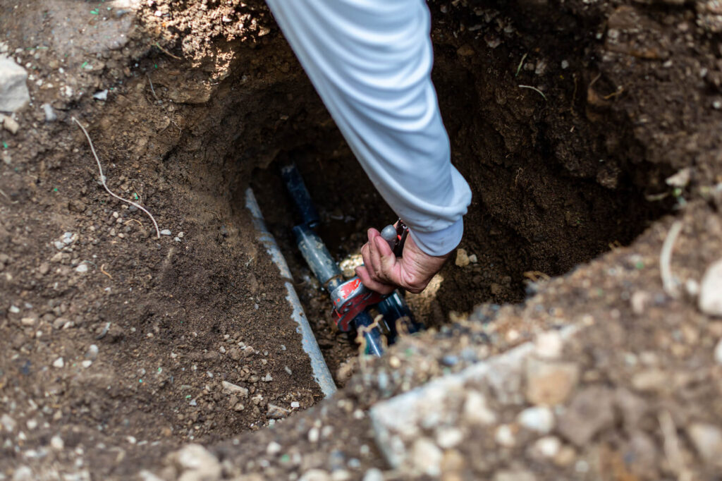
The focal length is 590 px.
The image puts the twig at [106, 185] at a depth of 0.698 m.
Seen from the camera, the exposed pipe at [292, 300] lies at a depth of 0.867 m.
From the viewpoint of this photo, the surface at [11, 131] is 0.632 m away.
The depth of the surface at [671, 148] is 0.580 m.
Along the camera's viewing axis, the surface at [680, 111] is 0.582 m out.
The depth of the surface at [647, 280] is 0.497 m.
